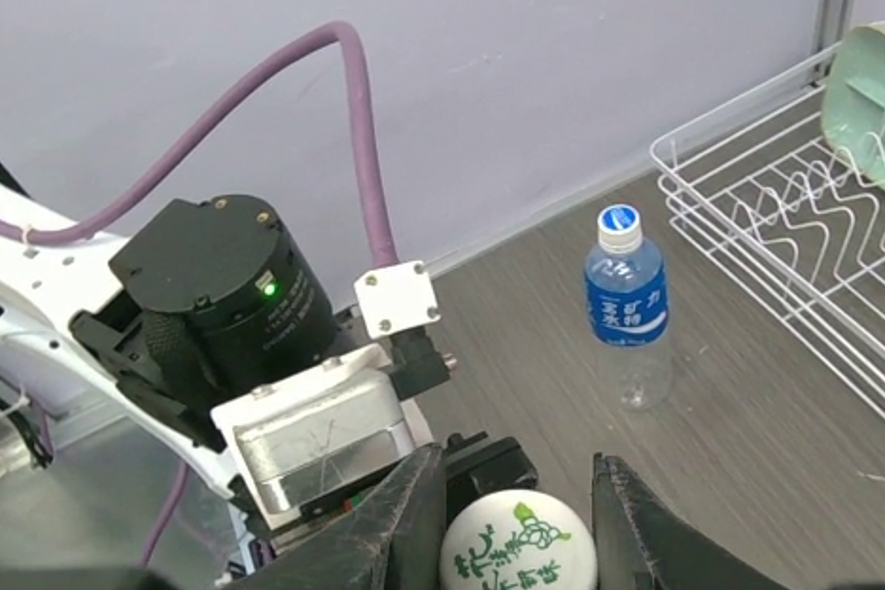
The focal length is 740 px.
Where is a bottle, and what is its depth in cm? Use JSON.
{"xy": [623, 267], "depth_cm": 54.1}
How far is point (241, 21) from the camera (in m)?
0.62
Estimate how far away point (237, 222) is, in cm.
25.8
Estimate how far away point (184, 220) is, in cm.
26.5
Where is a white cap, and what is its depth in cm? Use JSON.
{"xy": [519, 551], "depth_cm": 12.5}
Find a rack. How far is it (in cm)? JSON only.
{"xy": [876, 290], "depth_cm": 68.9}
